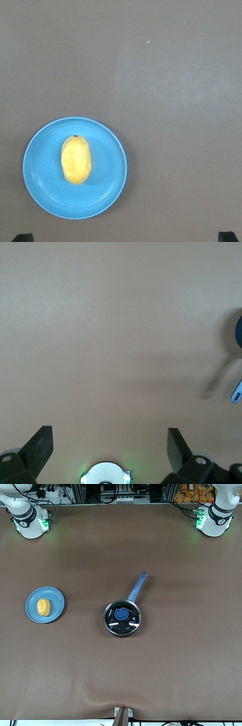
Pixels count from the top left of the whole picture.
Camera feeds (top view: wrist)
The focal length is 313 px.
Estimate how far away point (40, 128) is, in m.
0.61
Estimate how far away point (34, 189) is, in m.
0.60
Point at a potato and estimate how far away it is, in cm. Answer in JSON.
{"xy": [75, 160], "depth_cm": 55.5}
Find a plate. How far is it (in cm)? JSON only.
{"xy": [109, 172], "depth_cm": 61.3}
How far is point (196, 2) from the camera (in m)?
0.61
